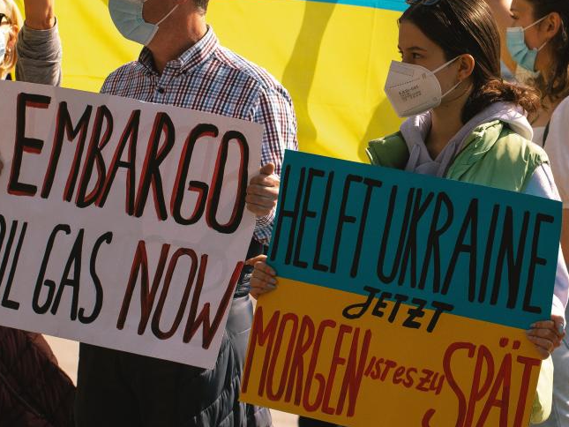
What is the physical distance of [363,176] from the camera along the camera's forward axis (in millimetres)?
7697

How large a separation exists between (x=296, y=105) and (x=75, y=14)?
79 centimetres

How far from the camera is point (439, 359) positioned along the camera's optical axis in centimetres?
754

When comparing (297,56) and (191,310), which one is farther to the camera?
(297,56)

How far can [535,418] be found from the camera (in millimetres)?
7947

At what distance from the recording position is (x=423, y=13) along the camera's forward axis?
7997 millimetres

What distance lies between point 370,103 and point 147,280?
2.65 meters

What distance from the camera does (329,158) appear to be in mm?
7686

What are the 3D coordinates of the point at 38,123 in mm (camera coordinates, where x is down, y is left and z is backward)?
(-220, 598, -8449)

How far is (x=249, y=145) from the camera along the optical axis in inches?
315

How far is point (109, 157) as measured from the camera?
8.31 m

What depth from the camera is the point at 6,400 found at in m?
8.51

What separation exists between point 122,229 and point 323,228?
0.76m

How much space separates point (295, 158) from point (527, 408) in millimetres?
800

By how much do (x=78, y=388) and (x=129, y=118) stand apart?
670 mm

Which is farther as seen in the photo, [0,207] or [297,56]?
[297,56]

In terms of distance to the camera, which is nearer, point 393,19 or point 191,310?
point 191,310

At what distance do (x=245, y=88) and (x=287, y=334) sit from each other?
796 mm

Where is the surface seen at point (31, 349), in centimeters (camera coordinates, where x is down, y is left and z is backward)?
(35, 64, -883)

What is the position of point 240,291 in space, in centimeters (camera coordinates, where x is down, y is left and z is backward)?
(19, 11, -833)

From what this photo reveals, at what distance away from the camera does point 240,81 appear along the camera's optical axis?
833 cm
